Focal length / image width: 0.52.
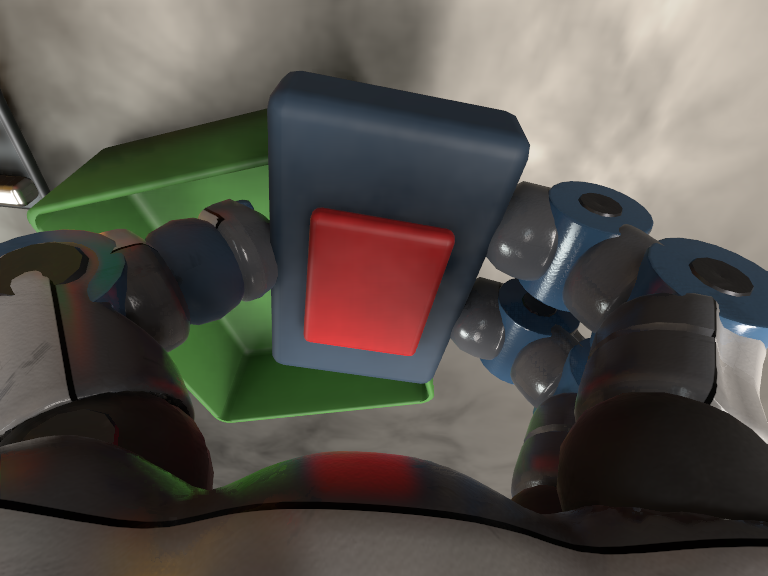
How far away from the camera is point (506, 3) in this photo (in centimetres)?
13.6

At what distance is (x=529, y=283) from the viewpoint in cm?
9.5

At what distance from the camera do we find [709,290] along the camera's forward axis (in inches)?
2.62

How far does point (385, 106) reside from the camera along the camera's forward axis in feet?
0.246

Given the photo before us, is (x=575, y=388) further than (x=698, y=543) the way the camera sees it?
Yes

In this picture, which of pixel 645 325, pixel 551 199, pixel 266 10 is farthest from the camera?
pixel 266 10

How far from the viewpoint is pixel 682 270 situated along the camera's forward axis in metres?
0.070

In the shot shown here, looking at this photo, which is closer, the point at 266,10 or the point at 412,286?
the point at 412,286

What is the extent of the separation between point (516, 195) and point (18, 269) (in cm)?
9.3

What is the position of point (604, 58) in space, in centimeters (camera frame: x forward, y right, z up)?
(14.7, 7.8, 8.1)

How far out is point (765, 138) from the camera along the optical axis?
6.46 inches

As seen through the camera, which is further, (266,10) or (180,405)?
(266,10)

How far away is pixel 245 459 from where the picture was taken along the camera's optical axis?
1.213 feet

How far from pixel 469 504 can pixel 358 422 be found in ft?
0.977

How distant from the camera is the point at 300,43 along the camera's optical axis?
0.146 m

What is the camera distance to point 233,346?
9.79 inches

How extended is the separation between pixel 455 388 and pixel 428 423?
1.97 inches

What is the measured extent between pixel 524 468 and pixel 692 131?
158 millimetres

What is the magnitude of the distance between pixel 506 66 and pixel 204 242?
125mm

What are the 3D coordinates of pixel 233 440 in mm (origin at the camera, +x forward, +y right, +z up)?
(346, -126, -127)

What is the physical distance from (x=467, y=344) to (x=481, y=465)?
29.9cm

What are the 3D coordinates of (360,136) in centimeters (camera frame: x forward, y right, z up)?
(7.5, -0.4, 2.7)

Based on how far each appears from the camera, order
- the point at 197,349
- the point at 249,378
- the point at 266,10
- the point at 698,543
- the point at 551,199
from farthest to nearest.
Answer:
the point at 249,378 > the point at 197,349 > the point at 266,10 > the point at 551,199 > the point at 698,543
